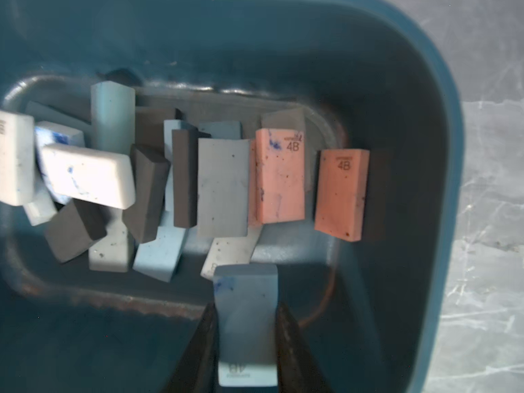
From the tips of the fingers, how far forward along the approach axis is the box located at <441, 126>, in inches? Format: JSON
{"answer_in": 0.5}
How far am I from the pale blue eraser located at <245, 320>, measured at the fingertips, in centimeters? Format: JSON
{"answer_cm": 0.8}
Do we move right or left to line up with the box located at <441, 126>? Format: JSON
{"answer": "right"}
